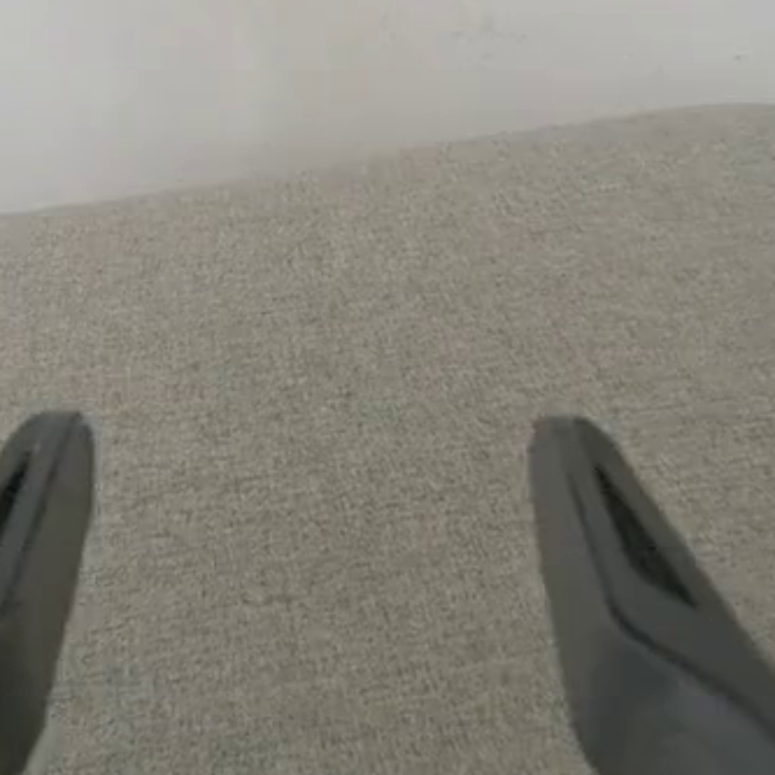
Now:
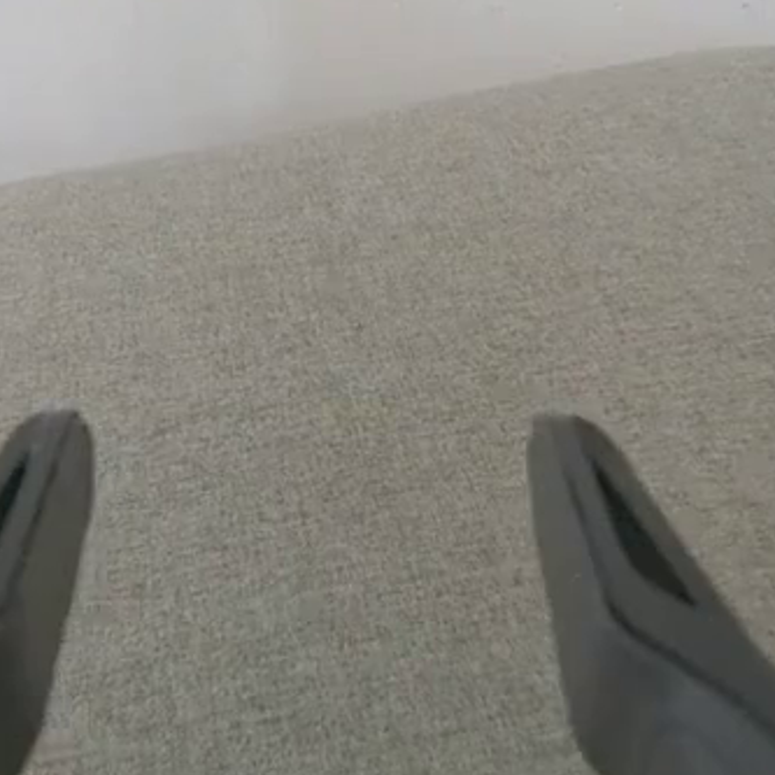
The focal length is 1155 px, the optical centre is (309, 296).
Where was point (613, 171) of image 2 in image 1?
[607, 234]
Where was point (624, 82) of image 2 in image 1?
[619, 139]
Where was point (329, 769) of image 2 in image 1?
out of view
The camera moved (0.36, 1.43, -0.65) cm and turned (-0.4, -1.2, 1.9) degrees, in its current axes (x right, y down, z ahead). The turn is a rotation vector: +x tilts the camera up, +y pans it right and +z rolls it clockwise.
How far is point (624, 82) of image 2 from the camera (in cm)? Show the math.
In image 1: (619, 139)
Lens distortion: small
With the camera's turn undone = (619, 139) rotated by (0.4, 1.2, -1.9) degrees = (640, 119)
Parallax in y = 119 - 82 = 37 px
Pixels from centre = 119 - 296 = -177 px
Depth = (focal length * move down - pixels from centre * move ahead) / parallax = (1155 * 1.43 - (-177) * (-0.65)) / 37 = (1651.65 - 115.05) / 37 = 1536.6 / 37 = 41.5 cm
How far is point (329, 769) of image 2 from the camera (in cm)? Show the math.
In image 1: out of view, so can't triangulate
Depth by eye ≈ 19.8 cm
